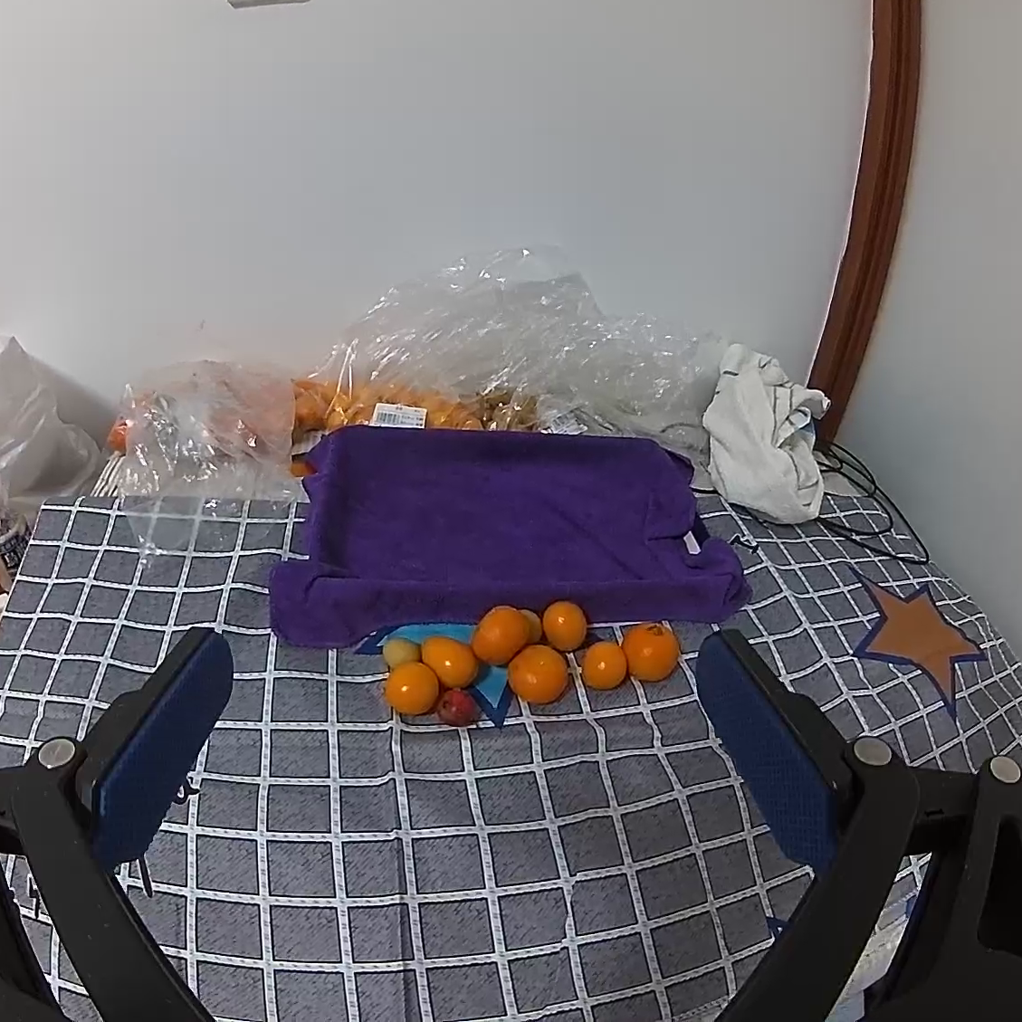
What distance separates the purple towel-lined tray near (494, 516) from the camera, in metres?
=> The purple towel-lined tray near (494, 516) is at a depth of 0.502 metres.
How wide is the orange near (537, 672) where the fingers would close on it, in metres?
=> For the orange near (537, 672), the width is 0.040 metres.
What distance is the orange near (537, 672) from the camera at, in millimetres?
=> The range from the camera to the orange near (537, 672) is 342 millimetres.
